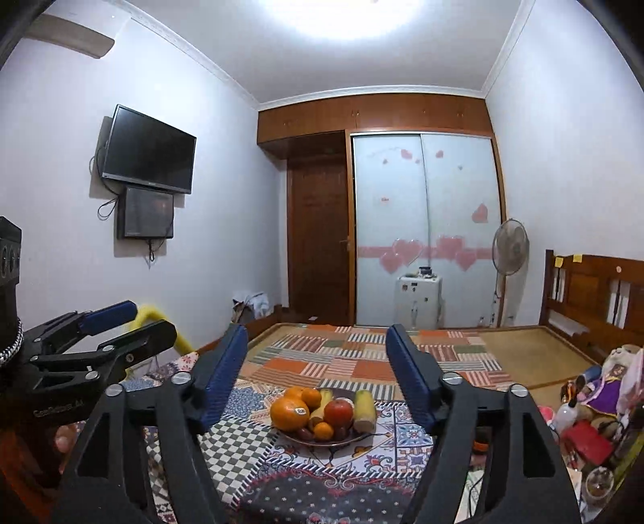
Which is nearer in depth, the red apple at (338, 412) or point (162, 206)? The red apple at (338, 412).
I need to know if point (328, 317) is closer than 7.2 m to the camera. Yes.
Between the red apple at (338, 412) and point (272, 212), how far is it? About 2.86 m.
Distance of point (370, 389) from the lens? About 0.83 m.
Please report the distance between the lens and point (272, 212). About 3.01 m.
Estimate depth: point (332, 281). About 3.04 m.
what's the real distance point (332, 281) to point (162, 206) About 2.16 m.
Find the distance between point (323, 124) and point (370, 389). About 2.44 m.
